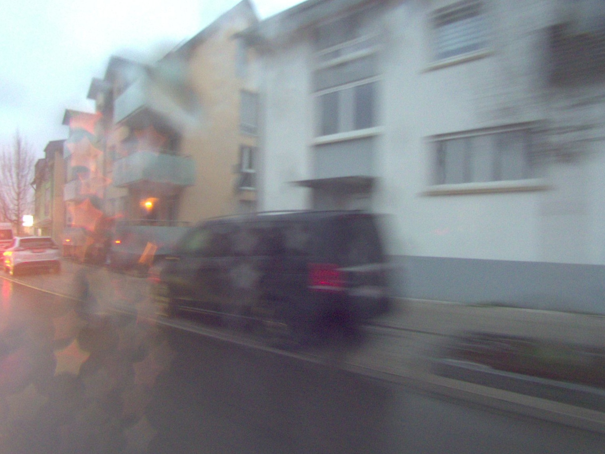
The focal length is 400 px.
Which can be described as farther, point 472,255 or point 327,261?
point 472,255

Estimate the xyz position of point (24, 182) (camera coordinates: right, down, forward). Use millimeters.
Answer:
(-15474, -2394, 21176)

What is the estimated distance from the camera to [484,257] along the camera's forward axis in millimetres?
8582

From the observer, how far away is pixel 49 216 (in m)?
30.0

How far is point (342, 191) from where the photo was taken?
10.7m

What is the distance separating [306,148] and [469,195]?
4451 mm

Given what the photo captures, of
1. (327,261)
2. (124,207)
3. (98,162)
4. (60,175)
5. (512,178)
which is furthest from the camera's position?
(60,175)

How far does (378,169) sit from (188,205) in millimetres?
10209

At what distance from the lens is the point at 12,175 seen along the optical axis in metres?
20.7

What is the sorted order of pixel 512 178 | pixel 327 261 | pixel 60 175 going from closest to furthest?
pixel 327 261 < pixel 512 178 < pixel 60 175

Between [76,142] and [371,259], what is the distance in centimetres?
2389

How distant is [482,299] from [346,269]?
4.66 meters

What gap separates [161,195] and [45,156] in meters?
21.2

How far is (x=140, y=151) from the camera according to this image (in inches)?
599

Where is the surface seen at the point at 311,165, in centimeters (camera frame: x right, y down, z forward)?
(24, -167, 1129)

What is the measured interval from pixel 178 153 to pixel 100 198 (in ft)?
24.2

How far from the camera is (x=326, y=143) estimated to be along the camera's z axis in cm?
1092

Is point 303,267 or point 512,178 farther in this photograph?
point 512,178

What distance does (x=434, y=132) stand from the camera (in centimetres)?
928

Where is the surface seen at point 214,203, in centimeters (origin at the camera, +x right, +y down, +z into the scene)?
(-421, -109, 1877)

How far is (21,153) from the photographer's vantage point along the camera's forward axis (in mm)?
20721

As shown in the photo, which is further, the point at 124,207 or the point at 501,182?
the point at 124,207

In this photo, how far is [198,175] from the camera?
18071 millimetres
